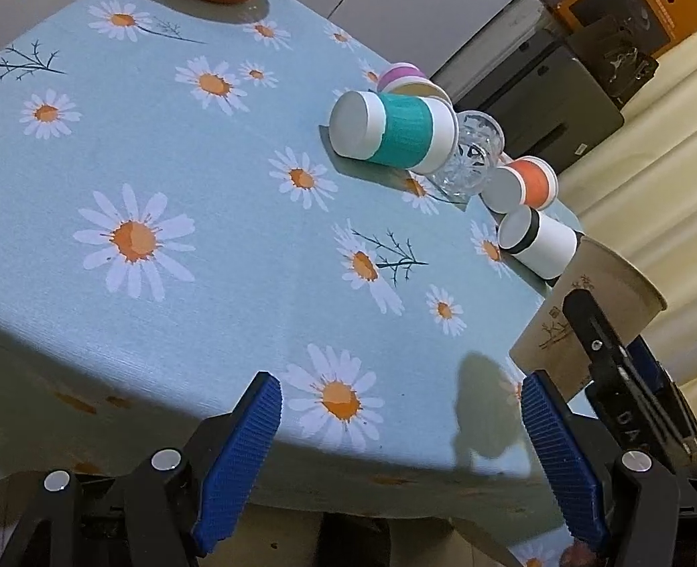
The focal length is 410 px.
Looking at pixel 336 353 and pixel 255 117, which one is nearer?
pixel 336 353

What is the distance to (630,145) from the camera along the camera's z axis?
1076 millimetres

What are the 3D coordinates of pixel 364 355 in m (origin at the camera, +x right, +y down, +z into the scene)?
(0.009, 0.042, 0.240)

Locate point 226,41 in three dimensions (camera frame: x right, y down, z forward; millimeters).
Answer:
(-116, -211, 313)

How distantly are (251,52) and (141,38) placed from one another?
0.109 m

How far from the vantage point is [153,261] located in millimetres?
189

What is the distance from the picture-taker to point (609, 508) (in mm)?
61

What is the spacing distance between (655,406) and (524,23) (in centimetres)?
154.2

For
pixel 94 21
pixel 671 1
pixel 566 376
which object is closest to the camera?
pixel 566 376

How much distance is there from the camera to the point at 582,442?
0.077 m

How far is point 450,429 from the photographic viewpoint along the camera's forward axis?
248 millimetres

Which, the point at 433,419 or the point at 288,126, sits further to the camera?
the point at 288,126

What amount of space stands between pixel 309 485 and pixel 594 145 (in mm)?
1411

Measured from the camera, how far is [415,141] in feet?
1.038

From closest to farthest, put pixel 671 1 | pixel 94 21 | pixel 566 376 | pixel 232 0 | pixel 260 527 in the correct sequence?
pixel 566 376
pixel 94 21
pixel 232 0
pixel 260 527
pixel 671 1

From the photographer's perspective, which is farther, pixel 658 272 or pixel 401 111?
pixel 658 272

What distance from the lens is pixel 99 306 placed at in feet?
0.527

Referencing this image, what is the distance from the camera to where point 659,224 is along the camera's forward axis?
944 mm

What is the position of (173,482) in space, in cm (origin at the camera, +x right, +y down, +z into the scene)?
(-3.7, 4.1, 7.3)

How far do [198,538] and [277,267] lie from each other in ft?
0.588

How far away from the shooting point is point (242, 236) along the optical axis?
23.0cm

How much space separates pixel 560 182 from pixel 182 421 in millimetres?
1447

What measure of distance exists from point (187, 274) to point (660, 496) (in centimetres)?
20.4
